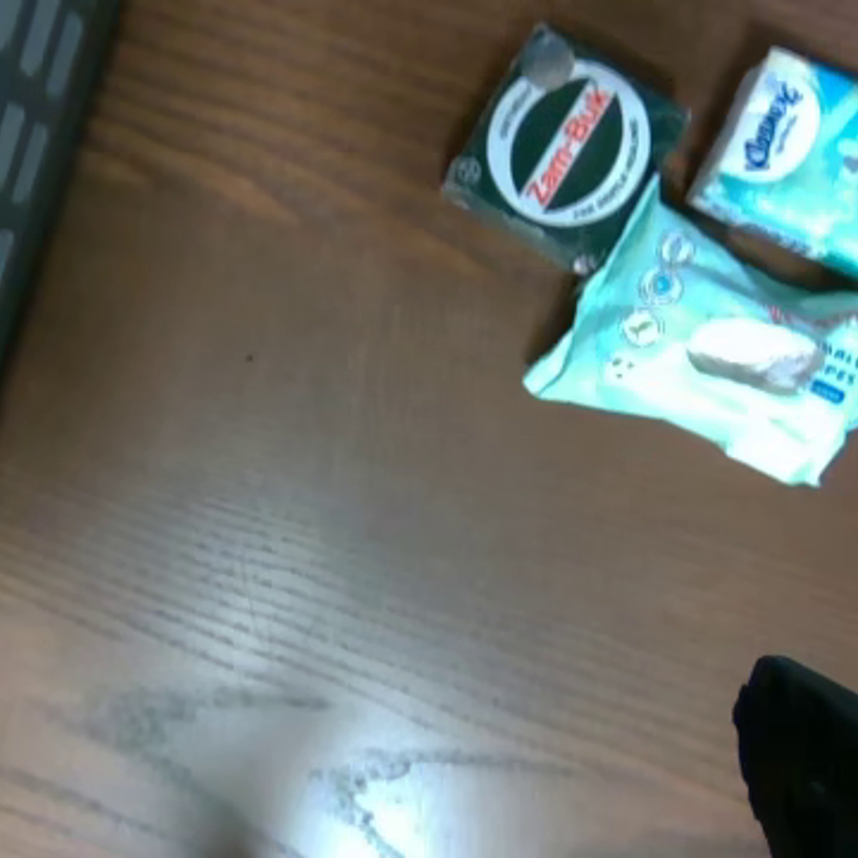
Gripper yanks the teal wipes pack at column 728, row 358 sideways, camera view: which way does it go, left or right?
left
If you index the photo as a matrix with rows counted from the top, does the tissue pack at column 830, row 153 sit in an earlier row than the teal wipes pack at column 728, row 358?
yes
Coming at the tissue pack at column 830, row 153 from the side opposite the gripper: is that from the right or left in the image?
right
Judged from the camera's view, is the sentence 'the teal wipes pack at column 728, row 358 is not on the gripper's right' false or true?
false
